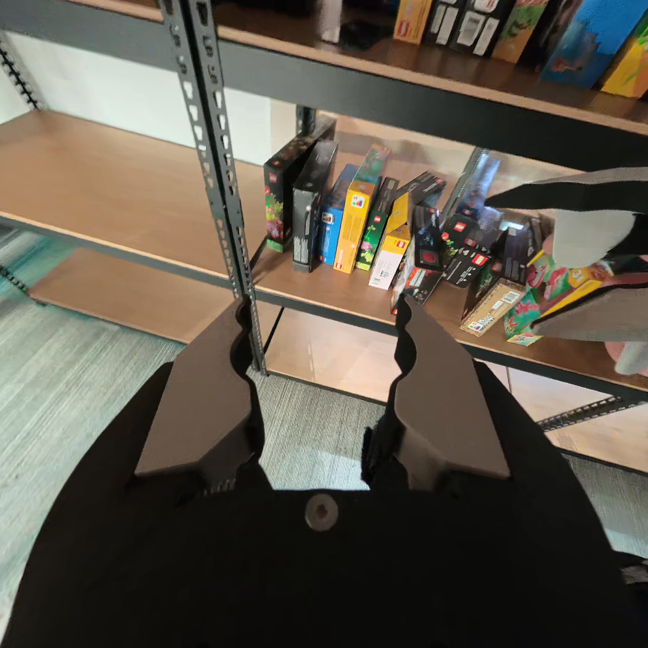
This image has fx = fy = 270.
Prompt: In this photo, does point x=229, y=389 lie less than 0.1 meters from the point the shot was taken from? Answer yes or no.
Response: yes

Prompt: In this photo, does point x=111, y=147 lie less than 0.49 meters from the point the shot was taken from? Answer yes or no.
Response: no

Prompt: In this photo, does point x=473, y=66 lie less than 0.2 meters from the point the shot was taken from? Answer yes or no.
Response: no

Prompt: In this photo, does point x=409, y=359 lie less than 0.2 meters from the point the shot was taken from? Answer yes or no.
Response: yes

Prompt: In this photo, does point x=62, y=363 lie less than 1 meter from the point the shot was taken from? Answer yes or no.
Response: no

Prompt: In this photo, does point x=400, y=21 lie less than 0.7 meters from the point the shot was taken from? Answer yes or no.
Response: yes

